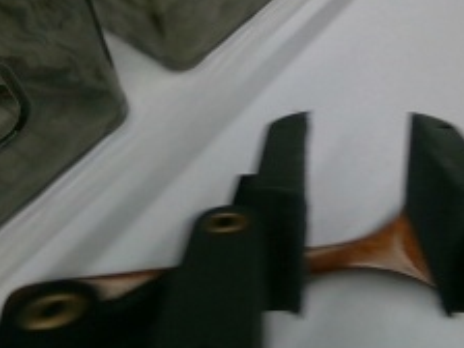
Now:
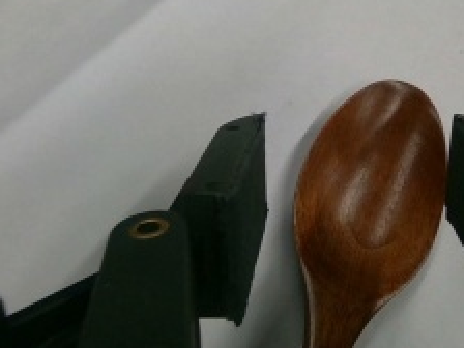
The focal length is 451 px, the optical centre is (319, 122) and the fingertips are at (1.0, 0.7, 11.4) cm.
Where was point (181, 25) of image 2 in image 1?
[292, 100]
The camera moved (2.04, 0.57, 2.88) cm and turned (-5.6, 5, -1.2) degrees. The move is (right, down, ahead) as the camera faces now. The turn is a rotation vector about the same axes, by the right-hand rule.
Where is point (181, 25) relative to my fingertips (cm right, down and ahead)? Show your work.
Same point in image 1: (292, 100)
Lens distortion: small
With the camera's turn undone = (292, 100) rotated by (5.6, -5, 1.2) degrees = (253, 54)
Disparity in x = 253 - 181 = 72 px
Pixels from centre = 253 - 319 = -66 px
Depth = (focal length * move right - pixels from centre * move ahead) / disparity = (451 * 2.04 - (-66) * 2.88) / 72 = (920.04 - (-190.08)) / 72 = 1110.12 / 72 = 15.4 cm
Right of the camera = (x - centre x) * depth / focal length = (181 - 319) * 15.4 / 451 = -4.7 cm
Down from the camera = (y - centre y) * depth / focal length = (25 - 122) * 15.4 / 451 = -3.3 cm
From the fingertips = (right, down, depth) - fingertips = (-4.7, -3.3, 15.4) - (1.0, 0.7, 11.4) = (-5.7, -4.0, 4.0) cm
If I closed now, would that point be between the fingertips? no
